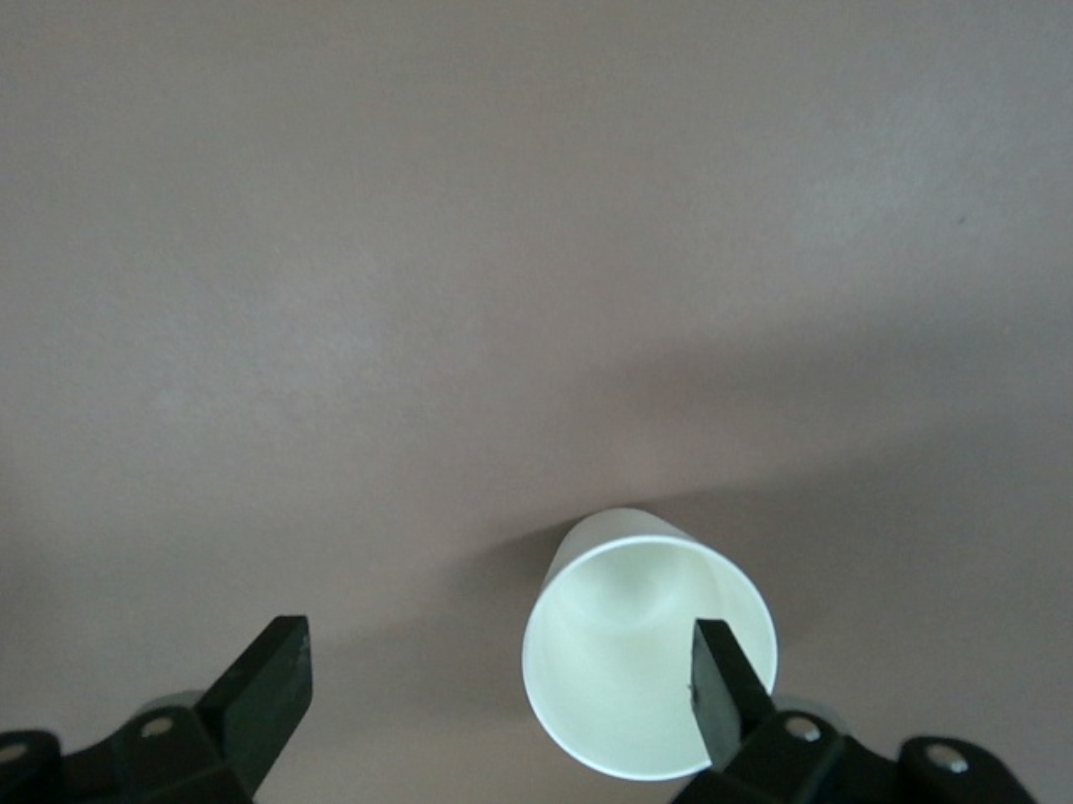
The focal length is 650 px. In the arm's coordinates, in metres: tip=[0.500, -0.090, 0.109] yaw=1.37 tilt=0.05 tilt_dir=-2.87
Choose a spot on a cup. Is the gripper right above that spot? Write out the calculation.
Cup: at (631, 582)
Where the gripper would land: (524, 543)
Offset right in the image ≈ 0.044 m
Offset up in the image ≈ -0.017 m
Image right, in the arm's axes = (cos(yaw), sin(yaw)) = (cos(1.37), sin(1.37)) = (0.199, 0.980)
Image up, in the arm's axes = (-sin(yaw), cos(yaw)) = (-0.980, 0.199)
Move = offset right · image right + offset up · image up = 0.044 · (0.199, 0.980) + (-0.017) · (-0.980, 0.199) = (0.025, 0.040) m
New position = tip + move = (0.500, -0.090) + (0.025, 0.040) = (0.525, -0.050) m
Length of the move = √(0.025² + 0.040²) = 0.047 m
Lined up (within 0.02 m)? 0.047 ≥ 0.02, so no
